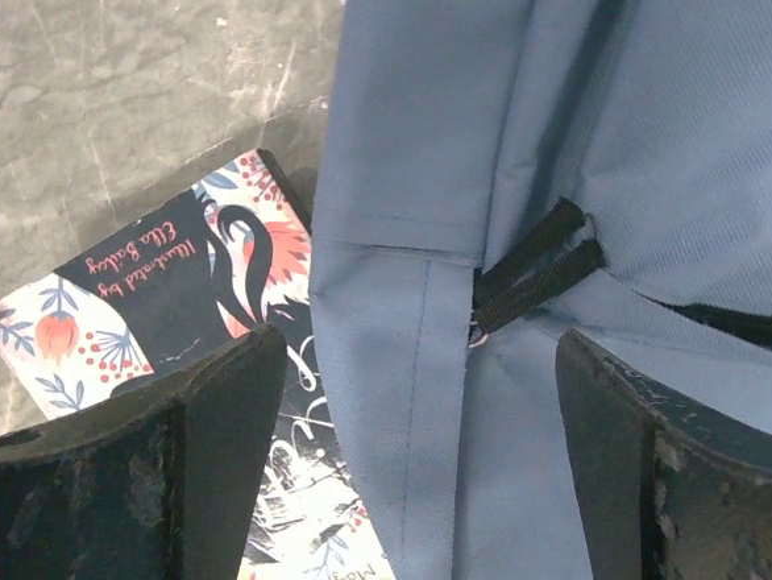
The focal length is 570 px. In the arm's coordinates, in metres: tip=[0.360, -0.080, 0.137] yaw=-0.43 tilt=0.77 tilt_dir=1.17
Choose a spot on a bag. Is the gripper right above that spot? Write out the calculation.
Bag: at (737, 95)
Spot straight below the gripper: (427, 306)
Error right in the image ≈ 0.083 m
Error up in the image ≈ 0.063 m
Image right, in the arm's axes = (cos(yaw), sin(yaw)) = (cos(-0.43), sin(-0.43)) = (0.909, -0.417)
Image up, in the arm's axes = (-sin(yaw), cos(yaw)) = (0.417, 0.909)
Move = error right × image right + error up × image up = 0.083 × (0.909, -0.417) + 0.063 × (0.417, 0.909) = (0.102, 0.023) m
Goal = tip + move = (0.360, -0.080) + (0.102, 0.023) = (0.462, -0.057) m
Length of the move = √(0.102² + 0.023²) = 0.105 m
Lined up (within 0.02 m)? 0.105 ≥ 0.02, so no
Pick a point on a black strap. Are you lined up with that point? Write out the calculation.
Black strap: at (507, 297)
Spot straight below the gripper: (427, 306)
Error right in the image ≈ 0.027 m
Error up in the image ≈ 0.004 m
Image right, in the arm's axes = (cos(yaw), sin(yaw)) = (cos(-0.43), sin(-0.43)) = (0.909, -0.417)
Image up, in the arm's axes = (-sin(yaw), cos(yaw)) = (0.417, 0.909)
Move = error right × image right + error up × image up = 0.027 × (0.909, -0.417) + 0.004 × (0.417, 0.909) = (0.026, -0.008) m
Goal = tip + move = (0.360, -0.080) + (0.026, -0.008) = (0.386, -0.088) m
Length of the move = √(0.026² + (-0.008)²) = 0.027 m
Lined up (within 0.02 m)? 0.027 ≥ 0.02, so no
